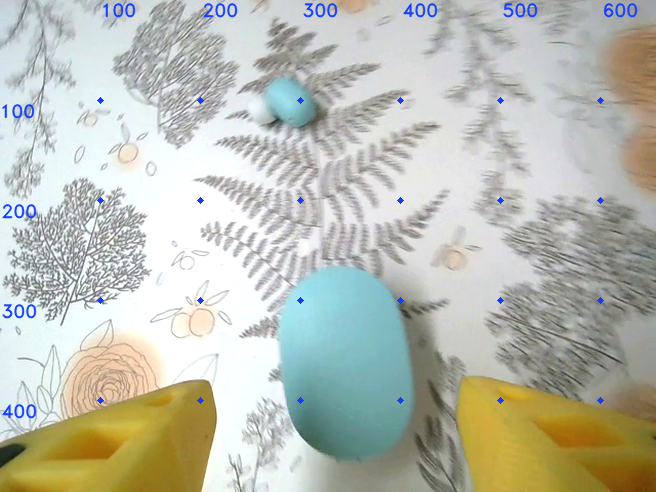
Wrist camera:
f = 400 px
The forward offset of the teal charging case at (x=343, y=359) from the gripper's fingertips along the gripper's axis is 2.7 cm.
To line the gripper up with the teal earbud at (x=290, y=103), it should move 1.6 cm to the left and 5.6 cm up.
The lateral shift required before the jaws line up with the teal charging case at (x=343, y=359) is 0.3 cm to the right.
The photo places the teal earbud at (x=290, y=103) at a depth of 15.9 cm.
